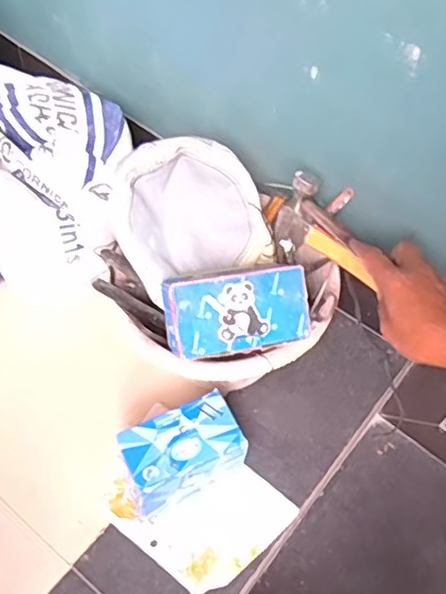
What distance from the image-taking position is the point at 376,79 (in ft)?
1.915

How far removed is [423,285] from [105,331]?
453mm

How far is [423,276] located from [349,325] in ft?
1.011

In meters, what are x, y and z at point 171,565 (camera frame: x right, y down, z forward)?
(-0.057, 0.297, 0.660)

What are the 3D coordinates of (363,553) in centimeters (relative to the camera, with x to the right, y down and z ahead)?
(20.9, 37.9, 88.1)

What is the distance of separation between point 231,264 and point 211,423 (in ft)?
0.588

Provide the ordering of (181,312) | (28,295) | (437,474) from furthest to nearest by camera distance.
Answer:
1. (437,474)
2. (28,295)
3. (181,312)

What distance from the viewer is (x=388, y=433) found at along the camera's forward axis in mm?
964

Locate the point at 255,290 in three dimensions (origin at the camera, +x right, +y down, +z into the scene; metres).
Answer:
(0.033, -0.006, 0.605)

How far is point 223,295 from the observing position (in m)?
0.598

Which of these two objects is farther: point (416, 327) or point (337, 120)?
point (337, 120)

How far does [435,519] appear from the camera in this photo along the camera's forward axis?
908 mm

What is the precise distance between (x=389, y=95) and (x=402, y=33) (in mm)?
61

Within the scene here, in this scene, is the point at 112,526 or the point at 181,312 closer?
the point at 181,312

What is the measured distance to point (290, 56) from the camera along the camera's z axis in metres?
0.632

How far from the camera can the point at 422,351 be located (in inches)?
20.77

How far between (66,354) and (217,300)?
31.3 centimetres

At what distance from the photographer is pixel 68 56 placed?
34.93 inches

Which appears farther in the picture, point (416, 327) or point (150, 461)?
point (150, 461)

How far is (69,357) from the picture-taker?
2.683 ft

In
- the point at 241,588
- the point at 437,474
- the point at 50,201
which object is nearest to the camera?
the point at 241,588

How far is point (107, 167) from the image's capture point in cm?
77.1
